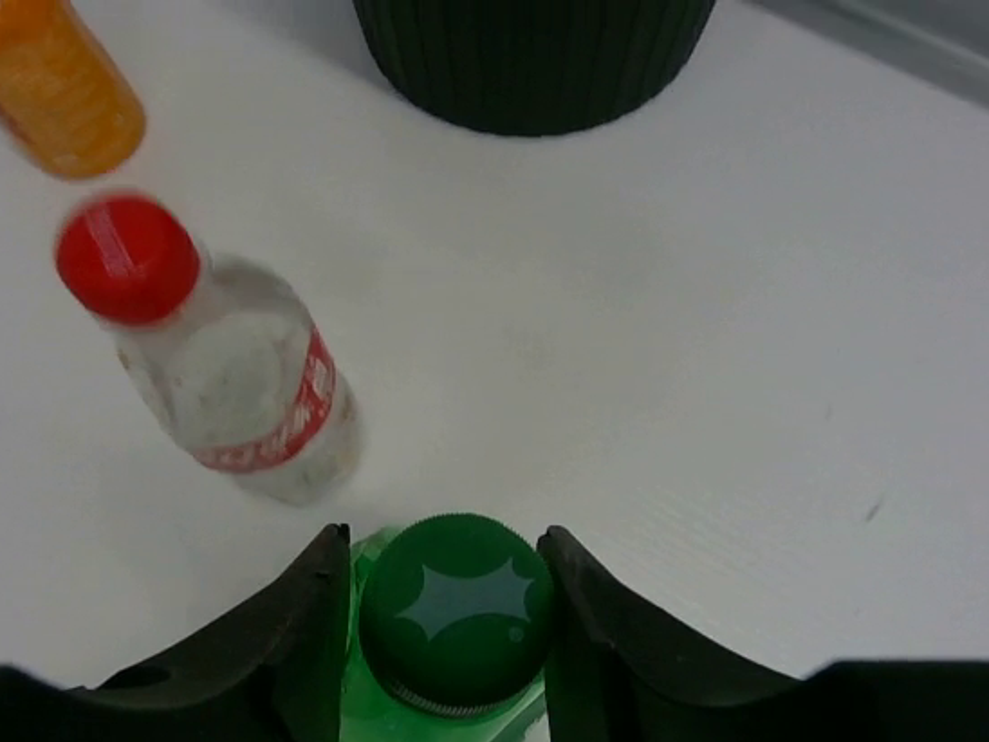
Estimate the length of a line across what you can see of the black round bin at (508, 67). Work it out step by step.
Real size ≈ 14.8 cm
Edges: (381, 67), (681, 67)
Size in the image = 681 − 381 = 300 px
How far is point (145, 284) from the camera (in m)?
0.163
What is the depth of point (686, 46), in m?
0.338
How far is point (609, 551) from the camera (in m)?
0.287
